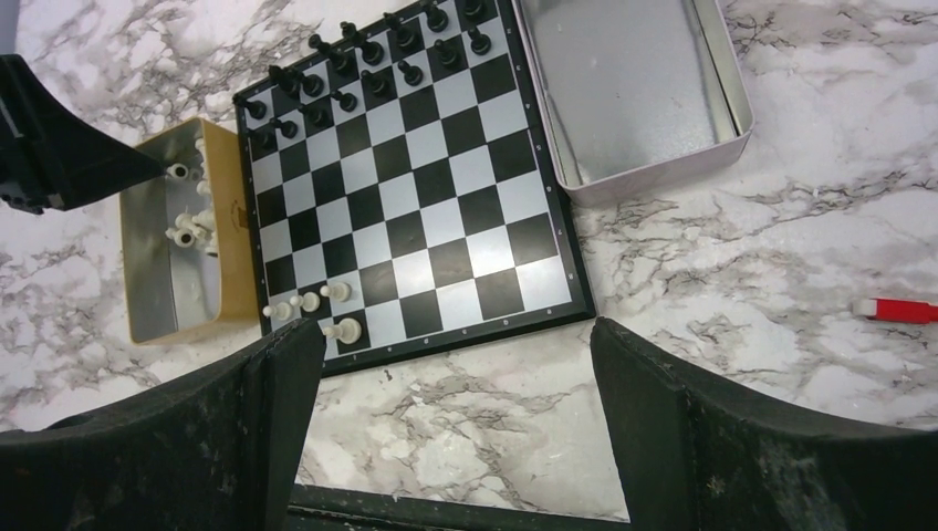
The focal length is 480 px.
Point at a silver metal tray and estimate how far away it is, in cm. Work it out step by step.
Location: (643, 101)
Edges: (541, 107), (735, 56)
Size in pixels = sqrt((735 - 541)^2 + (107 - 56)^2) = 201 px
True size: about 12.8 cm
Distance from the camera = focal length * true size / size in pixels = 480 * 12.8 / 201 = 30.6 cm
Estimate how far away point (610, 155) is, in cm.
33.4
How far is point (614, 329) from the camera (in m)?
0.129
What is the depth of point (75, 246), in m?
0.550
